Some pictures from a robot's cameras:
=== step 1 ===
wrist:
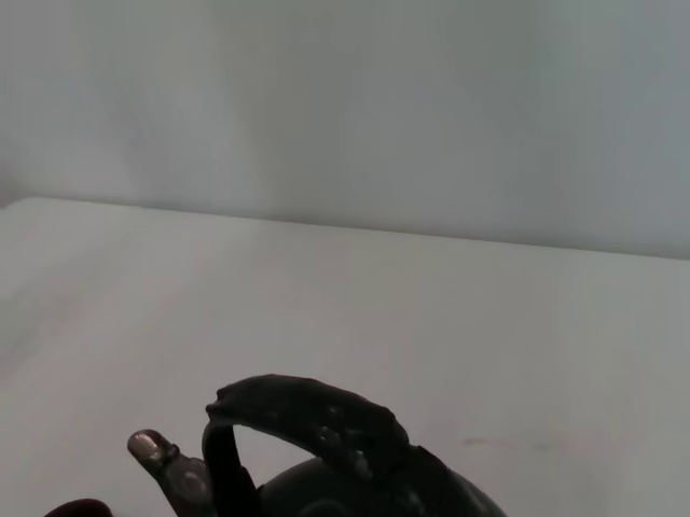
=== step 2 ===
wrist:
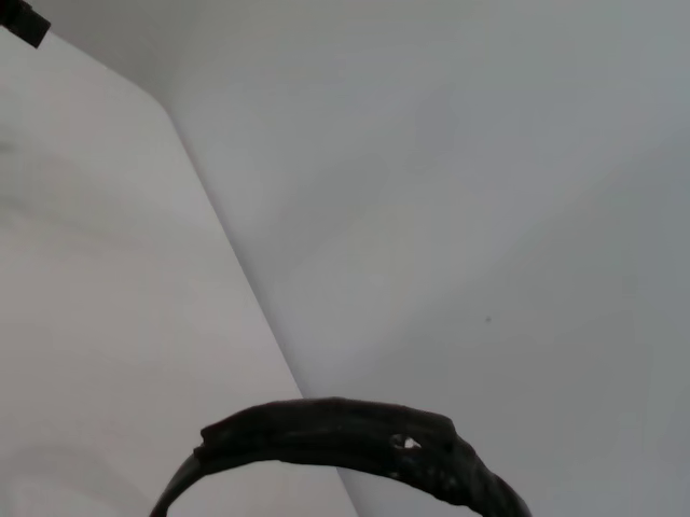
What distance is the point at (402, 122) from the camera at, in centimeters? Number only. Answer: 55.0
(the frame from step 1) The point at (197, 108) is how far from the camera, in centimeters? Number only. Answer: 59.5
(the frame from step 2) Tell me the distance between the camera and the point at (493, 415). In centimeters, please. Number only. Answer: 44.0
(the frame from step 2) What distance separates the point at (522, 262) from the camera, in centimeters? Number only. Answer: 45.6
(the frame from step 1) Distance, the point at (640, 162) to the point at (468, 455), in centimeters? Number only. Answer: 22.2
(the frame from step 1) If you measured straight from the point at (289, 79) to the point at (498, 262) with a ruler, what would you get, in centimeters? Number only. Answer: 21.9
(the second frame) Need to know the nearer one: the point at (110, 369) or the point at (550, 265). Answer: point at (110, 369)
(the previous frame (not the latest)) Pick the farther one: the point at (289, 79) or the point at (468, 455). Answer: point at (289, 79)
